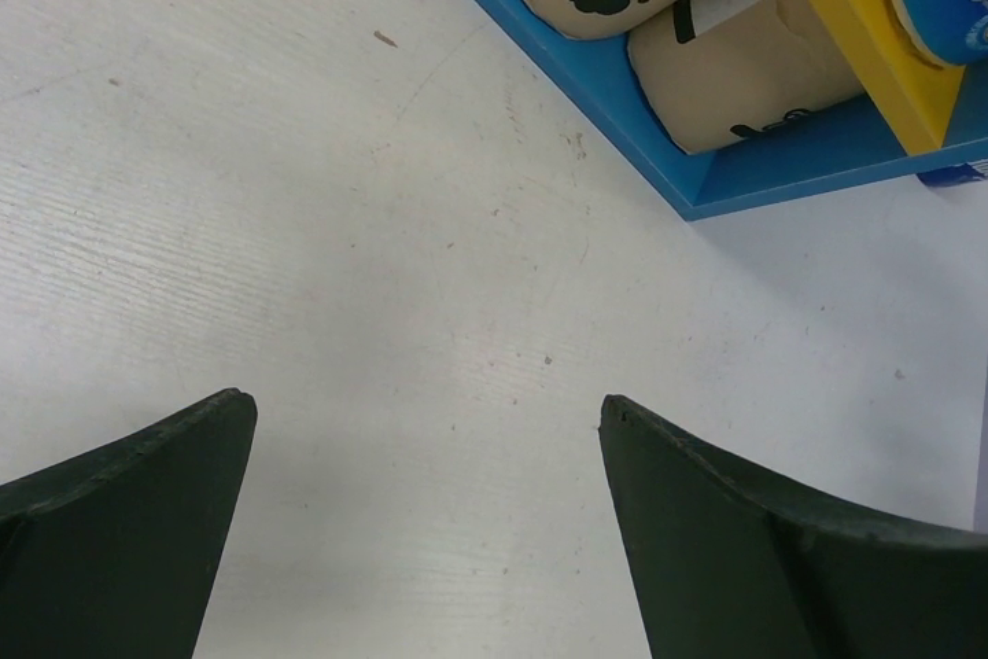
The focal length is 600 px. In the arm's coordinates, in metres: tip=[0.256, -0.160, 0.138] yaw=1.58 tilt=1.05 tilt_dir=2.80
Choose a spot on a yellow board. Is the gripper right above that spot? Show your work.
Yellow board: at (914, 88)
Where the gripper would land: (284, 391)
Offset right in the picture ≈ 0.222 m
Offset up in the picture ≈ 0.131 m
Picture right, in the arm's axes = (cos(yaw), sin(yaw)) = (cos(1.58), sin(1.58)) = (-0.009, 1.000)
Picture up, in the arm's axes = (-sin(yaw), cos(yaw)) = (-1.000, -0.009)
Move = offset right · picture right + offset up · picture up = 0.222 · (-0.009, 1.000) + 0.131 · (-1.000, -0.009) = (-0.133, 0.221) m
Target = tip + move = (0.256, -0.160) + (-0.133, 0.221) = (0.123, 0.061) m
Distance to move = √((-0.133)² + 0.221²) = 0.258 m
Lined up (within 0.02 m)? 0.258 ≥ 0.02, so no
